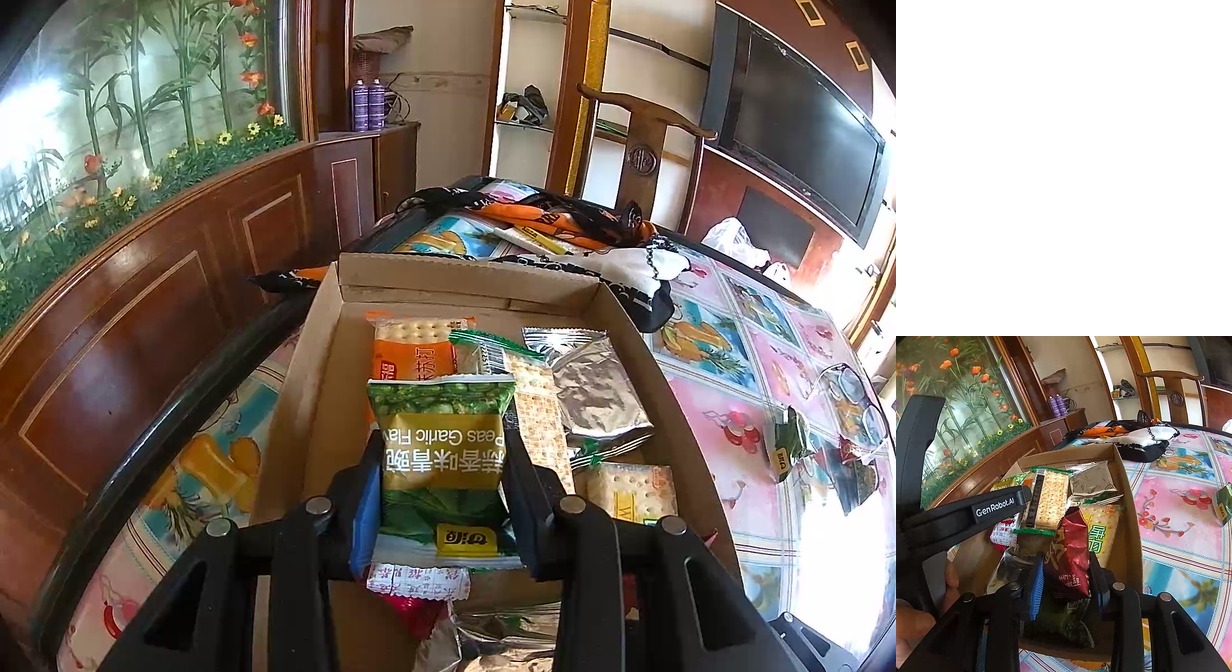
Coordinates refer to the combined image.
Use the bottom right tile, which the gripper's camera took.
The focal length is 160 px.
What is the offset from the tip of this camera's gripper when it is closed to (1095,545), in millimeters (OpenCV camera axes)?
(27, -9, 10)

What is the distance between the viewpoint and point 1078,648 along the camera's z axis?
3.25 inches

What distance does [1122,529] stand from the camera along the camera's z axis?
147 millimetres

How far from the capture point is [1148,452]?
25.2 centimetres

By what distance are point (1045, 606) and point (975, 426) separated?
118.3cm

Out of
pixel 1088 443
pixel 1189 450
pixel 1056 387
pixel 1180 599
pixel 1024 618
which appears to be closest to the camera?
pixel 1024 618

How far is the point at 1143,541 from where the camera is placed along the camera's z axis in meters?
0.148

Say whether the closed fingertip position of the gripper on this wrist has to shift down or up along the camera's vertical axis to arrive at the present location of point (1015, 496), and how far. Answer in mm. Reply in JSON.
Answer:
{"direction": "up", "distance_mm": 50}

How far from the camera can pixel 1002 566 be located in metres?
0.142

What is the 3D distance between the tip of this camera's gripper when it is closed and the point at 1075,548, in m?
0.034

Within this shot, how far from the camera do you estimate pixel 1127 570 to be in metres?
0.120

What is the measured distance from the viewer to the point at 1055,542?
0.343 feet

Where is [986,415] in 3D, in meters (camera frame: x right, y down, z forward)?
(-0.569, -0.672, 0.946)

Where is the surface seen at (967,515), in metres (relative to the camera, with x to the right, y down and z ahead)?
(-0.047, 0.005, 0.067)

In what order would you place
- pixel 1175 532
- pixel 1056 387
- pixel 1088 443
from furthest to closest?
pixel 1056 387
pixel 1088 443
pixel 1175 532

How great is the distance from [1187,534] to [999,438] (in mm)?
1208

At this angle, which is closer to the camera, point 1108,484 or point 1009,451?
point 1108,484

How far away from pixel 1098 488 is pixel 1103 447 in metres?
0.118

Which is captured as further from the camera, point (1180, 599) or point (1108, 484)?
point (1108, 484)

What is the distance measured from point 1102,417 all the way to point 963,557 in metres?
1.666

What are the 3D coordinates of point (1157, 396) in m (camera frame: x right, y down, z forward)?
(0.773, -0.916, 0.940)

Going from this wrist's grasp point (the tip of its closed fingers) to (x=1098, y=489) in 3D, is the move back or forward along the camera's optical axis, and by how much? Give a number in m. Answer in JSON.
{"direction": "forward", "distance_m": 0.068}

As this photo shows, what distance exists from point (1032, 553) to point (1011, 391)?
4.541 ft

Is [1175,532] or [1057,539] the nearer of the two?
[1057,539]

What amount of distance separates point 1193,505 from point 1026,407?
1.348 metres

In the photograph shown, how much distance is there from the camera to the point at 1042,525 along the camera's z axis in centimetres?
16.7

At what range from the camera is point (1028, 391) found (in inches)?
49.07
